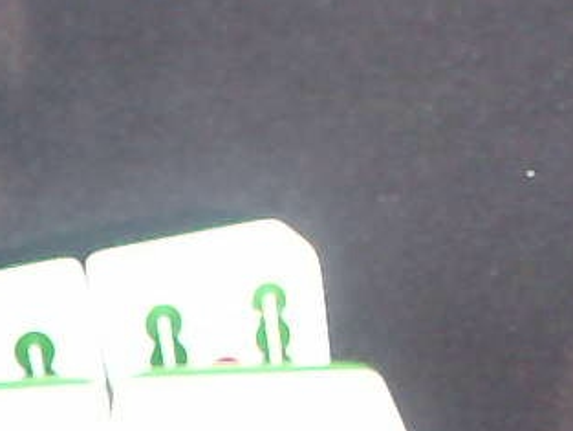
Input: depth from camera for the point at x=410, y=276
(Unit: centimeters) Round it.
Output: Around 15 centimeters.
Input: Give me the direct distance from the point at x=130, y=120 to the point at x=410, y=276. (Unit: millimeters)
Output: Around 57 millimeters.
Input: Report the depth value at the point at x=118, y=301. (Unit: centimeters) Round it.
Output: Around 12 centimeters.
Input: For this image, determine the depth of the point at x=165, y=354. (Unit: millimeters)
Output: Around 118 millimeters.
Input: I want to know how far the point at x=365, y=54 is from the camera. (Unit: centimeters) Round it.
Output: Around 14 centimeters.
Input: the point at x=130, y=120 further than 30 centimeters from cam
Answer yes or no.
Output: No.
